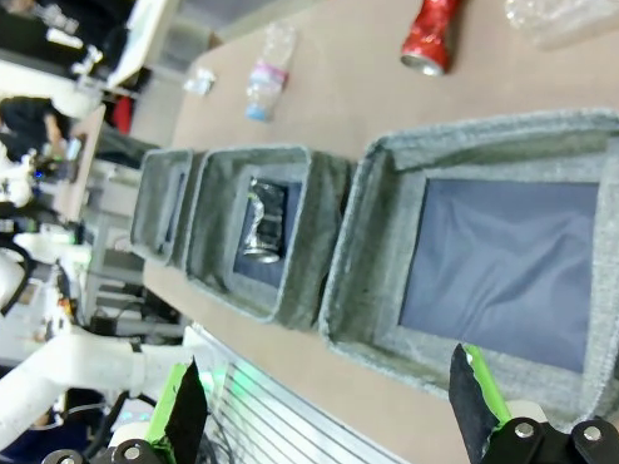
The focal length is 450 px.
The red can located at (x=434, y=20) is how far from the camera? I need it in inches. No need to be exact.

About 18 in.

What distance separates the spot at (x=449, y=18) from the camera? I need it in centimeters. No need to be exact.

About 46 cm.

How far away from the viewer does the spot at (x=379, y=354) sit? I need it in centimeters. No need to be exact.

About 43 cm.

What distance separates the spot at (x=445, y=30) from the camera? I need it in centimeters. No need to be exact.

About 46 cm.

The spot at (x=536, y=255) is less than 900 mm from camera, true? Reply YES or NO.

YES.

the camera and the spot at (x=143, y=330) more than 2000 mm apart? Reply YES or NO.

YES.

